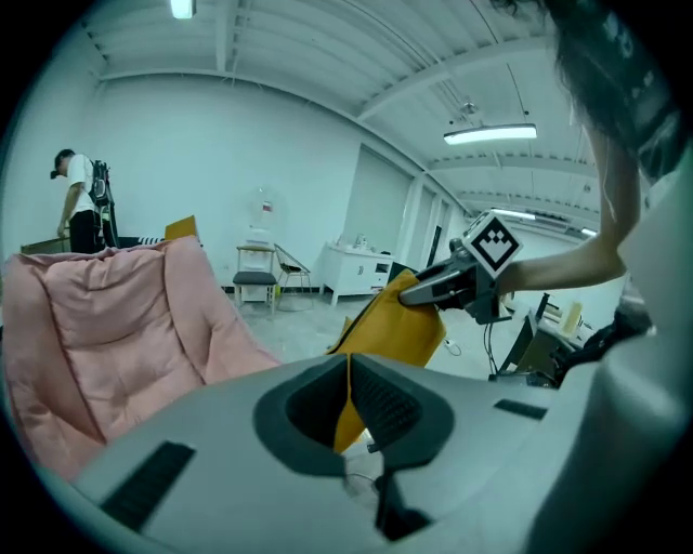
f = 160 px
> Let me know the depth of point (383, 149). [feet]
7.8
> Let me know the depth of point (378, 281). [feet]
8.3
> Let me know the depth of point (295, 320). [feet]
5.3
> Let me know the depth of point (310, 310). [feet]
6.3
